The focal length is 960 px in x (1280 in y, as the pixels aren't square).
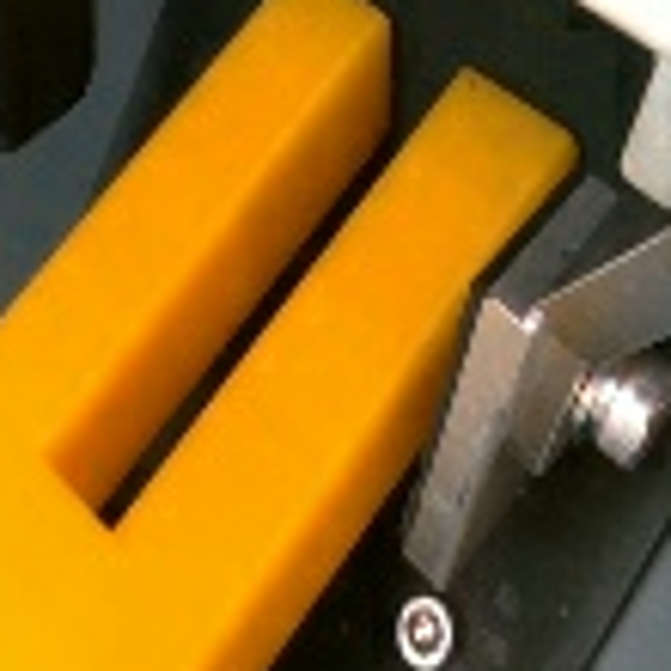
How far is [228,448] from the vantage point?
4.97 inches

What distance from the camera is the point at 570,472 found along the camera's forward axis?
0.163 metres

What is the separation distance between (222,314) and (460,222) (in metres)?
0.036

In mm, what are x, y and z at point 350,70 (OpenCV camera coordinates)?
(2, -31, 155)

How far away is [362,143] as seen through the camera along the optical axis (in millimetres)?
165

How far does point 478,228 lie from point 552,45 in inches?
0.86

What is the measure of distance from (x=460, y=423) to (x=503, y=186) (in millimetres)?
30

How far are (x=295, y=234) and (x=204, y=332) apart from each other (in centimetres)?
2.1

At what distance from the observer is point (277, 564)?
12.0 centimetres

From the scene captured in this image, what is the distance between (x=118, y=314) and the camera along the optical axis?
0.136 metres

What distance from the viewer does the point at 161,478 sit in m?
0.125

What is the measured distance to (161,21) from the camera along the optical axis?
0.649 ft

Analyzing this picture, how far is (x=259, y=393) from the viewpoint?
130 mm

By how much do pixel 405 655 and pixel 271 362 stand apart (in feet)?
0.172

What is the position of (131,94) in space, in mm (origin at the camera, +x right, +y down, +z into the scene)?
(-43, -38, 200)

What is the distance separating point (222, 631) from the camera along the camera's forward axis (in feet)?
0.380

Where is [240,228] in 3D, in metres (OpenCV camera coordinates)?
(-0.014, -0.012, 0.145)

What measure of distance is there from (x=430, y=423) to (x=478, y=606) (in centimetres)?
4.0
